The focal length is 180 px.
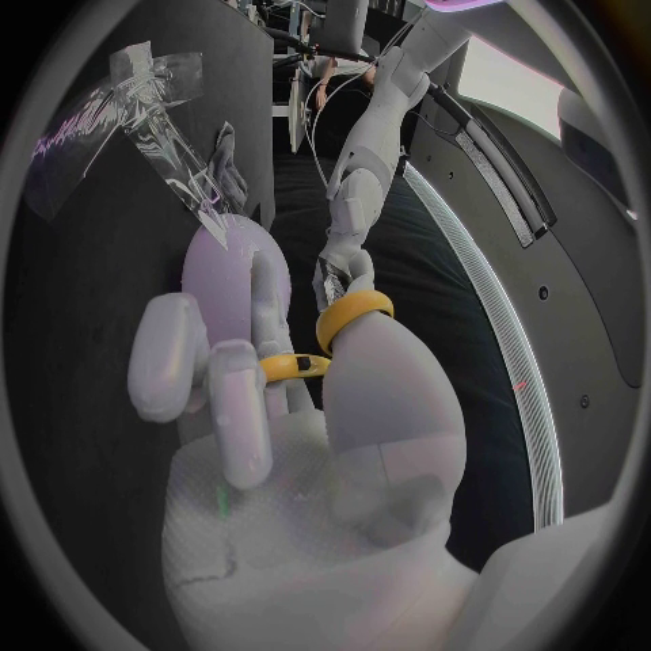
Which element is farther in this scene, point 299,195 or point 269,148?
point 299,195

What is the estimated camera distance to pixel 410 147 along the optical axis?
6.791 ft

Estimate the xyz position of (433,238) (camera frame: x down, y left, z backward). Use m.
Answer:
(-0.691, -1.124, -1.551)

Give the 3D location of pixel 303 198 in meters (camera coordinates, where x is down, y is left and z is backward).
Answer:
(-0.909, 0.156, -1.504)

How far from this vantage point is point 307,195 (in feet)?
5.04

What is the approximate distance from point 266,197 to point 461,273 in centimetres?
167.3

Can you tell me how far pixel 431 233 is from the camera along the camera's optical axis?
158.5 cm

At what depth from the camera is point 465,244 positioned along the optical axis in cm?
134.8

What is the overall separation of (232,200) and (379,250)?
1195 millimetres

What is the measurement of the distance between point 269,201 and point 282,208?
0.86 meters

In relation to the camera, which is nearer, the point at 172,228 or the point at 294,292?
the point at 172,228

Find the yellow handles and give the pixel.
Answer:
(347, 319)

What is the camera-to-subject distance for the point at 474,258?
126.4 cm

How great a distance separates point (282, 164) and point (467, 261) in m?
2.24

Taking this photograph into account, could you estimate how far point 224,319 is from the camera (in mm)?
190

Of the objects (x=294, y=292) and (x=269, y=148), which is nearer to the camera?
(x=269, y=148)

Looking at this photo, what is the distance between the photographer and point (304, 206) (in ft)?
4.69

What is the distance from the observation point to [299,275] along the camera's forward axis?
3.371 feet
